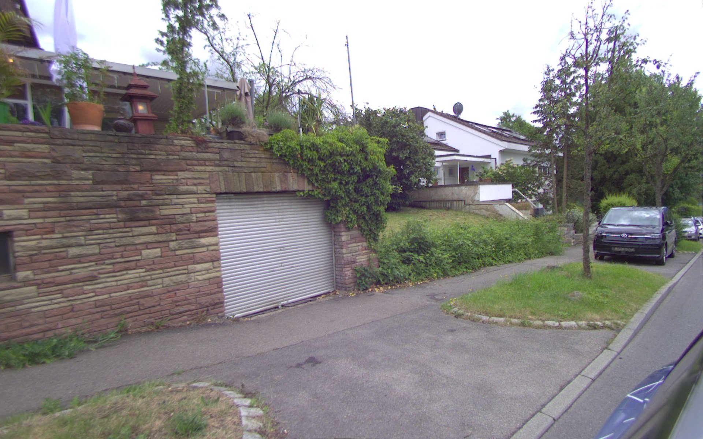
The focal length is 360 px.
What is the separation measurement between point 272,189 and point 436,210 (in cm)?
1273

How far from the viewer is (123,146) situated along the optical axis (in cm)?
469

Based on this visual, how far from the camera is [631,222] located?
12.0 metres

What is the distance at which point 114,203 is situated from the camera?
15.0ft

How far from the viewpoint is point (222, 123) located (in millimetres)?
6181

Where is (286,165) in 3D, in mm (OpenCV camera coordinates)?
(-1058, -850, 6387)

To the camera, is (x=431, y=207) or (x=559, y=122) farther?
(x=431, y=207)

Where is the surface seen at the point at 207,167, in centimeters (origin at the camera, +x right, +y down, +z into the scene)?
(-208, -70, 544)

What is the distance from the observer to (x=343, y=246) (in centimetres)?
727

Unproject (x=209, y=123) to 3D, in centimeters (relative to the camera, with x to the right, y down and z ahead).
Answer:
(-226, -145, 597)

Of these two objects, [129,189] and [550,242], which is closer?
[129,189]

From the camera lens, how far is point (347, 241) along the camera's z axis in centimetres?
730

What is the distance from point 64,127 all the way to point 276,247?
3441 mm

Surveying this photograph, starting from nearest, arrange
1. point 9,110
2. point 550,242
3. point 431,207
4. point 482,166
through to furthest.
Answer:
point 9,110 → point 550,242 → point 431,207 → point 482,166

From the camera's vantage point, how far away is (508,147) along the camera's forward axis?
24619 mm

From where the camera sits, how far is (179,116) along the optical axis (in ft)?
17.9

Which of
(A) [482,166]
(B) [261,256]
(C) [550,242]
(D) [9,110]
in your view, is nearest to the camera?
(D) [9,110]

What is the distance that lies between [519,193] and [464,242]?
16.7m

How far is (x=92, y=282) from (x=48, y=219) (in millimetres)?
843

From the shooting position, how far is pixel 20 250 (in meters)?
4.00

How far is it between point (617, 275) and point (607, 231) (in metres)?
5.79

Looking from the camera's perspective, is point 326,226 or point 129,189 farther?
point 326,226

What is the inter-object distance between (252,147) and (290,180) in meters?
0.88
